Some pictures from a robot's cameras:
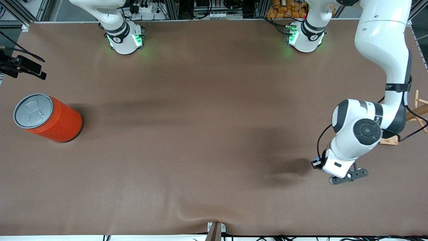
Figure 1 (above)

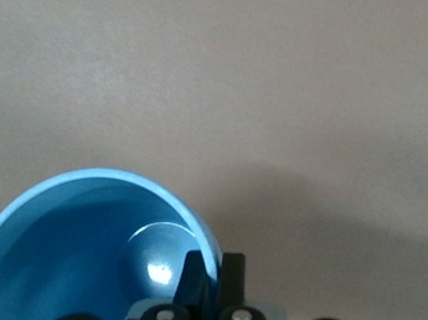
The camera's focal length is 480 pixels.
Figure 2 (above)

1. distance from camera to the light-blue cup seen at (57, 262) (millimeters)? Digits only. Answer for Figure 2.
204
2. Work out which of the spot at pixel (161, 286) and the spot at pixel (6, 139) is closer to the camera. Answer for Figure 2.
spot at pixel (161, 286)
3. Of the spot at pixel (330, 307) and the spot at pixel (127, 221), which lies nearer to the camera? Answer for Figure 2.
spot at pixel (127, 221)
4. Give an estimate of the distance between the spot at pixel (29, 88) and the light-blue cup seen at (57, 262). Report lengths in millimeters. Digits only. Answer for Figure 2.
155
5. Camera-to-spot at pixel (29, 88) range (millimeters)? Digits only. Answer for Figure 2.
318
